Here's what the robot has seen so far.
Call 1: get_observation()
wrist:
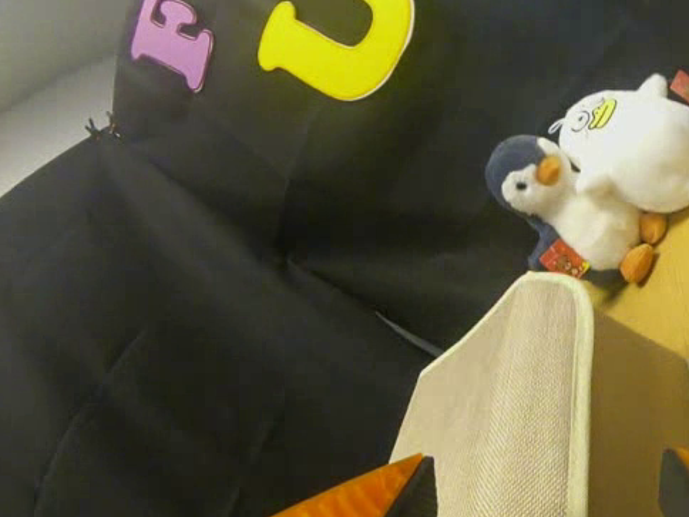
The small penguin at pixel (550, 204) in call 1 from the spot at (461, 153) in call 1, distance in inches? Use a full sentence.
The distance separating the small penguin at pixel (550, 204) in call 1 and the spot at (461, 153) in call 1 is roughly 12.8 inches.
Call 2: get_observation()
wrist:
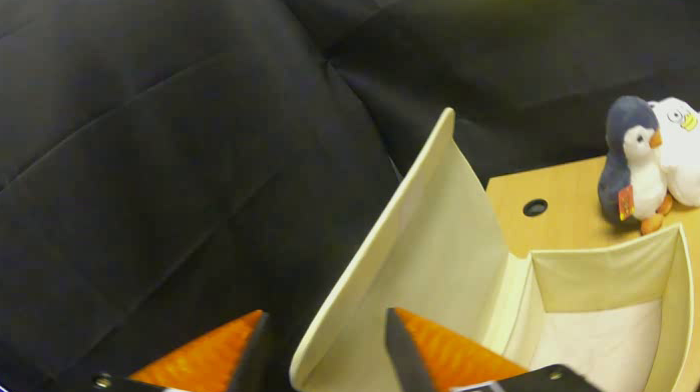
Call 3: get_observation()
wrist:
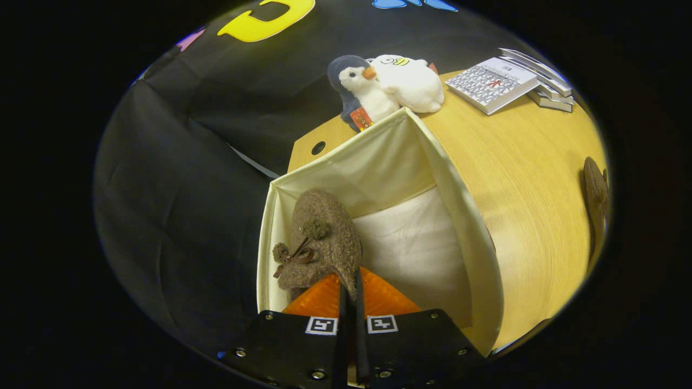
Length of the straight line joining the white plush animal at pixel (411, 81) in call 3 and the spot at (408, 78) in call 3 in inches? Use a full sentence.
In the real scene, the white plush animal at pixel (411, 81) in call 3 and the spot at (408, 78) in call 3 are separated by 0.4 inches, point to point.
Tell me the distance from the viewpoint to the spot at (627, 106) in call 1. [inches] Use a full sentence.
In camera coordinates, the spot at (627, 106) in call 1 has a depth of 16.7 inches.
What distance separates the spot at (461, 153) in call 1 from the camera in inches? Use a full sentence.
The distance between the lens and the spot at (461, 153) in call 1 is 30.2 inches.
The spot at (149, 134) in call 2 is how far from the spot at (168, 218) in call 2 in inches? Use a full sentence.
The segment joining the spot at (168, 218) in call 2 and the spot at (149, 134) in call 2 has a length of 7.4 inches.
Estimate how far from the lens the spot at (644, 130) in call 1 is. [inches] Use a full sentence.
The z-distance from the camera to the spot at (644, 130) in call 1 is 15.6 inches.
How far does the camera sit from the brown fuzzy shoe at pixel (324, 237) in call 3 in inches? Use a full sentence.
The depth at the brown fuzzy shoe at pixel (324, 237) in call 3 is 5.6 inches.
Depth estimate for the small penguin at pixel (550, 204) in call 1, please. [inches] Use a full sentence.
The estimated depth of the small penguin at pixel (550, 204) in call 1 from the camera is 18.7 inches.
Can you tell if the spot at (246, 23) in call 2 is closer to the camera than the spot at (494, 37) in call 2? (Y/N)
N
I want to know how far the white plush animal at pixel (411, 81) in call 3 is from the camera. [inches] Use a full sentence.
The depth at the white plush animal at pixel (411, 81) in call 3 is 10.1 inches.
